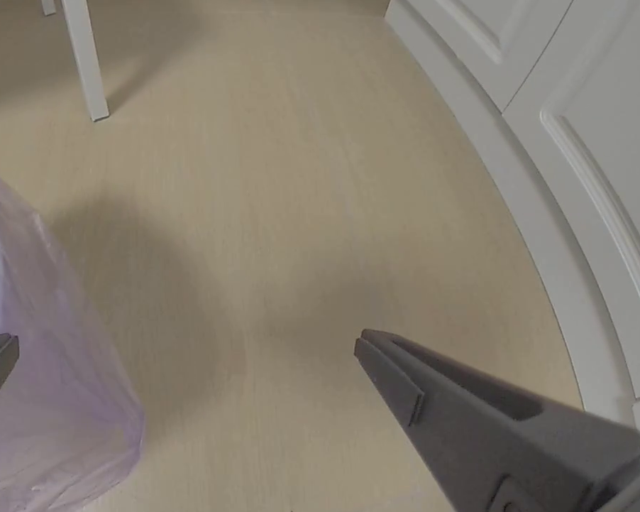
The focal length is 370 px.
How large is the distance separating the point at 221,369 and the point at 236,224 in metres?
0.161

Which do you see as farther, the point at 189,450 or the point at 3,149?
the point at 3,149

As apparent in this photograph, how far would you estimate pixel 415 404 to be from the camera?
8.9 centimetres

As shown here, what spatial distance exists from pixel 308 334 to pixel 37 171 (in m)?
0.381

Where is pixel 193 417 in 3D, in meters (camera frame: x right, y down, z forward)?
(-0.105, 0.153, 0.325)

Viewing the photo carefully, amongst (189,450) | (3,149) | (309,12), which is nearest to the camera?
(189,450)

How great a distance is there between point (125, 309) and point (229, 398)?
0.134 metres

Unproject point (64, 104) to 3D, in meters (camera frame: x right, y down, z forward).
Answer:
(-0.363, -0.212, 0.412)

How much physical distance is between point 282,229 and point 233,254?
6.6 cm

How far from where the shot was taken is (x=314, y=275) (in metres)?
0.422

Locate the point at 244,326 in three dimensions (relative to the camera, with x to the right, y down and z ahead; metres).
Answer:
(-0.073, 0.072, 0.375)

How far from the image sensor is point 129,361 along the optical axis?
32.3 centimetres

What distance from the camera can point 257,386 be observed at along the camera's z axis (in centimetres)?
35.5

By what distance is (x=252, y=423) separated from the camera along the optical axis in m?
0.340

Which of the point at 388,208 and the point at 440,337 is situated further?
the point at 388,208

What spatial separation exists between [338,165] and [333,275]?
0.158 metres

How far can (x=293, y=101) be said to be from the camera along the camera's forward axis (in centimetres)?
53.6

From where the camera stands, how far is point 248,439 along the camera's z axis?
334 millimetres

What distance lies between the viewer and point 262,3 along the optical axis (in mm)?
657

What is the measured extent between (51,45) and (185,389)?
0.610 metres

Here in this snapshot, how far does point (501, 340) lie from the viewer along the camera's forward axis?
1.507 ft

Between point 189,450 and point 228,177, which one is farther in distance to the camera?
point 228,177

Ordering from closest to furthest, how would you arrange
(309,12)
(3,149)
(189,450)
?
(189,450)
(3,149)
(309,12)
